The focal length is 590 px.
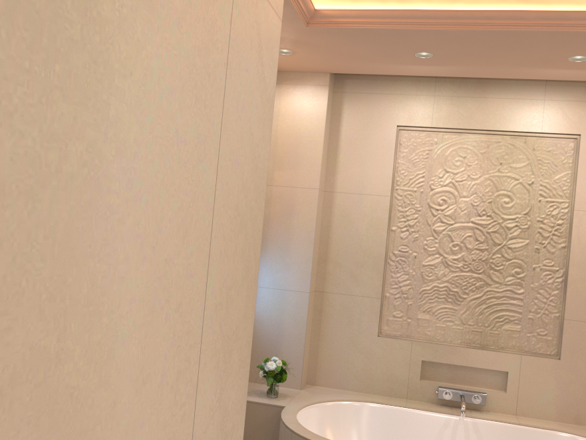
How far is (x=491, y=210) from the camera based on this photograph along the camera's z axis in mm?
3559

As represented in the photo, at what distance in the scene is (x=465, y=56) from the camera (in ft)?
10.2

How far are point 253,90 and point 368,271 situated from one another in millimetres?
2995

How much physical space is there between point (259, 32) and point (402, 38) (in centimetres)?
231

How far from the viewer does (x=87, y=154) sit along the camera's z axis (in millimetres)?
431

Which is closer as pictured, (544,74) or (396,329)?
(544,74)

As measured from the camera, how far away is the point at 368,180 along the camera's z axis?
12.2 feet

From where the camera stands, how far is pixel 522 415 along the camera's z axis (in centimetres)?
344

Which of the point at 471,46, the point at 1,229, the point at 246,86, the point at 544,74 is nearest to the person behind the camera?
the point at 1,229

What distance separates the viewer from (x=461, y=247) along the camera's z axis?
3.59 meters

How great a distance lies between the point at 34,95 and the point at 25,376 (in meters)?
0.18

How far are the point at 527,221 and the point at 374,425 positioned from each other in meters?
1.52

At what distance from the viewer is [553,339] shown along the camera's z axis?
3443 mm

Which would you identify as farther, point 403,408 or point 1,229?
point 403,408

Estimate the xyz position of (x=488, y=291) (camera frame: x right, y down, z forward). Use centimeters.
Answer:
(119, 44, 355)

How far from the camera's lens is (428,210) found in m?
3.65

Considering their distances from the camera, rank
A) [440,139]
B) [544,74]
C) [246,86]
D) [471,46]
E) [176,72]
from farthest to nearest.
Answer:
1. [440,139]
2. [544,74]
3. [471,46]
4. [246,86]
5. [176,72]

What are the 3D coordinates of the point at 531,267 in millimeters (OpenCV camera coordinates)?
(1425, 286, 3490)

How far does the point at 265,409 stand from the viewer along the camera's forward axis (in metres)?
3.26

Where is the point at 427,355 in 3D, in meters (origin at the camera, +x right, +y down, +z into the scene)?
(0.82, 0.83, 3.58)

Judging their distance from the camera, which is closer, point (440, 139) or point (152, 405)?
point (152, 405)

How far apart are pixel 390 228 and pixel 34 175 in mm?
3411

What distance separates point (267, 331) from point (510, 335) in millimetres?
1475
